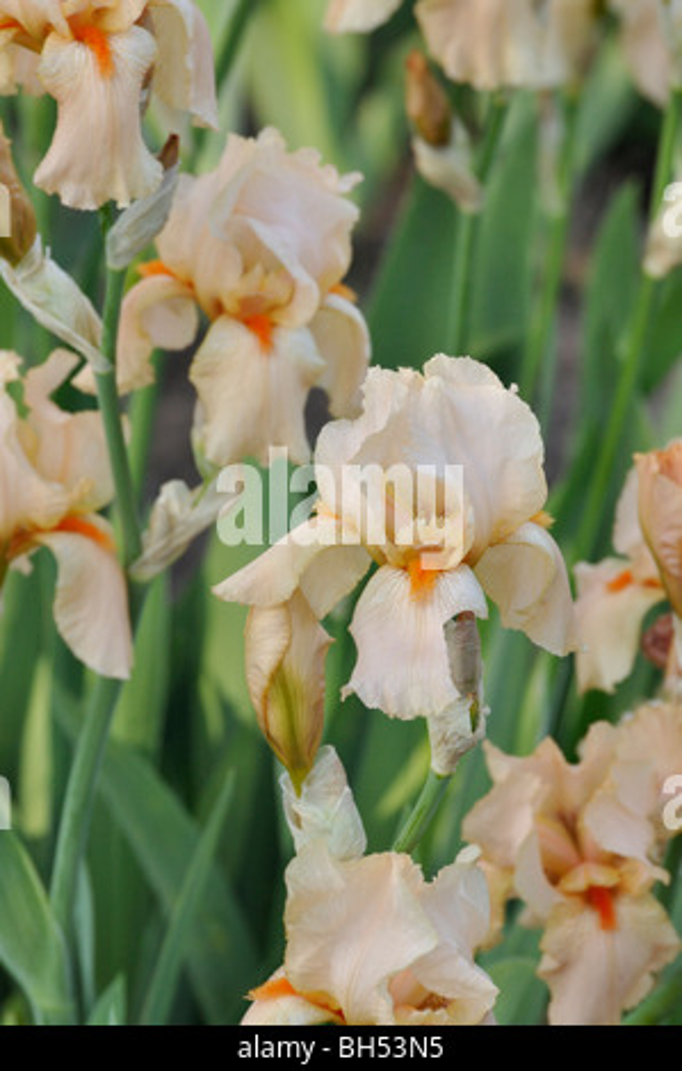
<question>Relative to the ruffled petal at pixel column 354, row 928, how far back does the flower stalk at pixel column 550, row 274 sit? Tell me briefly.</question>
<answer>Roughly 42.5 cm farther from the camera.</answer>
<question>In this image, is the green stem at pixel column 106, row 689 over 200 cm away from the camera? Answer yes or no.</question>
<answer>no</answer>
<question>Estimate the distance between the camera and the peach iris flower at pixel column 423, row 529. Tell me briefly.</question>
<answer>72.7 cm, roughly.</answer>
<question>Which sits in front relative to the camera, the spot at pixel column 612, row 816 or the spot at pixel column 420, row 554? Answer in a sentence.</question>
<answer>That's the spot at pixel column 420, row 554.</answer>
